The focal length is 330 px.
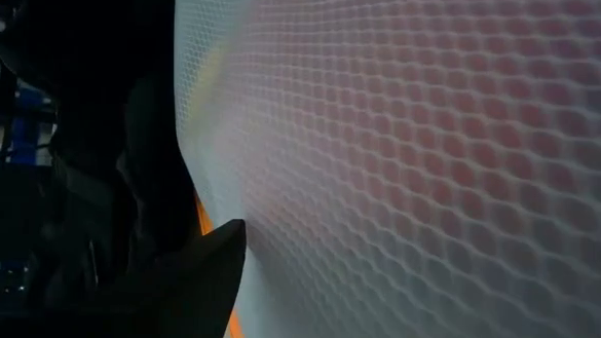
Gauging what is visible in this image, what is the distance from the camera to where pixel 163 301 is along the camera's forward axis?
0.193 ft

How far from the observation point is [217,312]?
8.1 cm

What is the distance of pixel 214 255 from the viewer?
0.079m

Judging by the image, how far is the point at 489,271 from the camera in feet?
0.216

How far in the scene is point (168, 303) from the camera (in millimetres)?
60

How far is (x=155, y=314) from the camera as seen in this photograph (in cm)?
5.6

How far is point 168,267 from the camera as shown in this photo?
72mm

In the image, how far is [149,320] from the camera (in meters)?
0.054
